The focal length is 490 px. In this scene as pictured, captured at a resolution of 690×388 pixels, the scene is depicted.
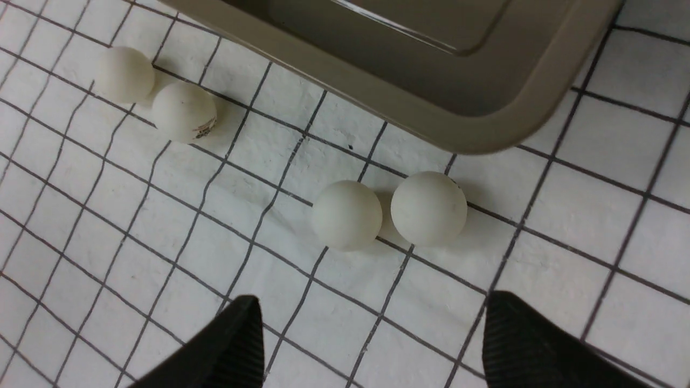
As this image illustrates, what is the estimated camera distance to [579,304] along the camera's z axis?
0.815 feet

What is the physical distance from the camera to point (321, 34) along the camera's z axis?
323 millimetres

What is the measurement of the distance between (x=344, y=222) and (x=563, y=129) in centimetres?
12.9

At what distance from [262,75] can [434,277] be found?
0.593 ft

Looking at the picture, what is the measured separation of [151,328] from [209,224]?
8.1 centimetres

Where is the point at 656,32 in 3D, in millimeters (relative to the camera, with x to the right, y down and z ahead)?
(159, -90, 260)

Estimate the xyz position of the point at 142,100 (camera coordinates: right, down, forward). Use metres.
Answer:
(-0.159, -0.076, 0.365)

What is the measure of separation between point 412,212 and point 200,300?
160mm

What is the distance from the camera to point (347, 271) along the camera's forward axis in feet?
0.954

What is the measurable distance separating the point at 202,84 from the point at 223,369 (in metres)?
0.300

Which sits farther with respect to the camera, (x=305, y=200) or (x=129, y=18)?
(x=129, y=18)

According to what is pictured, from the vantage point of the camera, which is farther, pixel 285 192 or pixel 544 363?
pixel 285 192

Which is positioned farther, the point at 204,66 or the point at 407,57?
the point at 204,66

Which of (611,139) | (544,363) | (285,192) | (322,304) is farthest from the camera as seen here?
(285,192)

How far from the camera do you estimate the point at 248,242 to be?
12.48 inches

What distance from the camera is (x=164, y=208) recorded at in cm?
34.4

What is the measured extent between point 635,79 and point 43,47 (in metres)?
0.446

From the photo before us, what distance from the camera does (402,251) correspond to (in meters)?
0.282

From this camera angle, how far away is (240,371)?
0.325 ft

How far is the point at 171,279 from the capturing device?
33.2cm

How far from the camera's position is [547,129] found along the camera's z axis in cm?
26.8

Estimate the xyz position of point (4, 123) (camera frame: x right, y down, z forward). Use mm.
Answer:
(-298, -67, 415)

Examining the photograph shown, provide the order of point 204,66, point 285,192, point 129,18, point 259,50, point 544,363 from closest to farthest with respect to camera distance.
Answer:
point 544,363
point 259,50
point 285,192
point 204,66
point 129,18
